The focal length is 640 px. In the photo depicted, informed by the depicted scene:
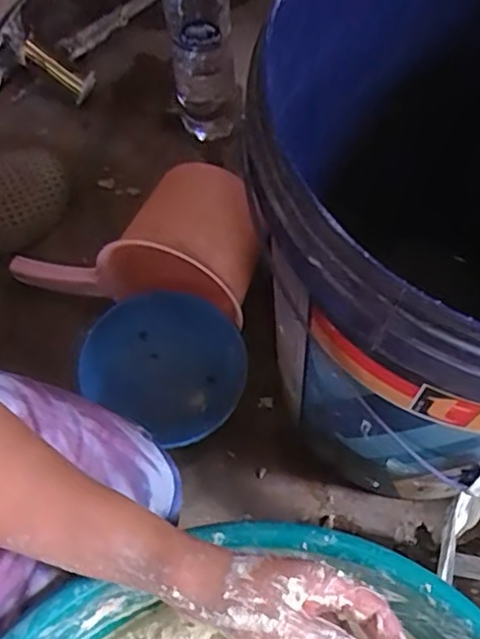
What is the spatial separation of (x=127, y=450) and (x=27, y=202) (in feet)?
1.173

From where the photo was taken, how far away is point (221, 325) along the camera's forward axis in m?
0.620

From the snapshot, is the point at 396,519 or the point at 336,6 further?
the point at 396,519

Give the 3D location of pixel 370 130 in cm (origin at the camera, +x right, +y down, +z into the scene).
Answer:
(10.3, -14.5, 52.2)

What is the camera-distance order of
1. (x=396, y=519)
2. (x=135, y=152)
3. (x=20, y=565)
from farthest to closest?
1. (x=135, y=152)
2. (x=396, y=519)
3. (x=20, y=565)

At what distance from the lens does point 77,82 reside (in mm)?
819

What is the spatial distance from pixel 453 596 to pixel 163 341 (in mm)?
369

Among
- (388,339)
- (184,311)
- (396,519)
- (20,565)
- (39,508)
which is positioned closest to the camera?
(388,339)

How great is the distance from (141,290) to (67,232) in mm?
134

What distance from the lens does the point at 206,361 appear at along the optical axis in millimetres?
636

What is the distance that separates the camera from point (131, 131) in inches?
32.17

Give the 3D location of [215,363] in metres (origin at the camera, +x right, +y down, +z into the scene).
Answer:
(-0.023, 0.046, 0.632)

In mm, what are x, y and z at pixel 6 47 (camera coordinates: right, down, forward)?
(-256, -296, 783)

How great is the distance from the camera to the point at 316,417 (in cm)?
50.1

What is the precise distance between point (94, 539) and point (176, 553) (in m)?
0.049

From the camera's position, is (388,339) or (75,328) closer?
(388,339)

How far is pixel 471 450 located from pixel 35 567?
30.1 cm

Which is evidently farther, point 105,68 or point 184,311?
point 105,68

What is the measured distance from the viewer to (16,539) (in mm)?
373

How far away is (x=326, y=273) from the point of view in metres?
0.294

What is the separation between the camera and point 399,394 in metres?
0.351

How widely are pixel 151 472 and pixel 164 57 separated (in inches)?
23.58

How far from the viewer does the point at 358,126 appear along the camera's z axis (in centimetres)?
51.7
